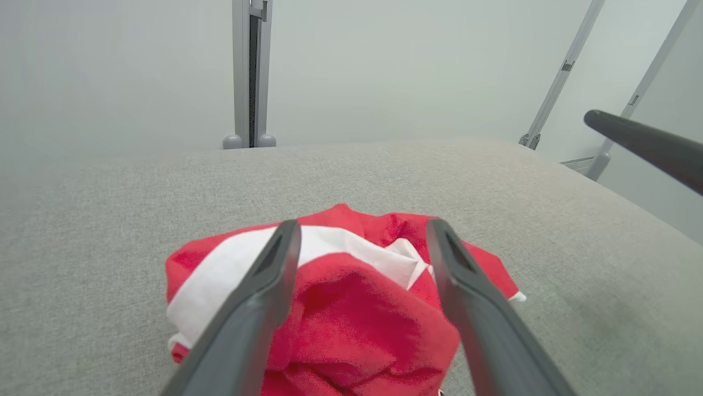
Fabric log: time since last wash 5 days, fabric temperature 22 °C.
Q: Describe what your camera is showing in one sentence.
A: A crumpled red and white piece of fabric lies on a grey surface between two dark gripper fingers, with pale panels and metal-coloured posts behind it.
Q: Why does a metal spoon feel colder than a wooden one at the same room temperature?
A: Metal conducts heat away from your skin faster than wood does.
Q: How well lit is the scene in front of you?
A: It is brightly and fairly evenly lit, with only soft shadows.
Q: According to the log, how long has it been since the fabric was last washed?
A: 5 days
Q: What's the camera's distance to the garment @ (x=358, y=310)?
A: About 4.8 inches.
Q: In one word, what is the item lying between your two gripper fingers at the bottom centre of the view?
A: Cloth
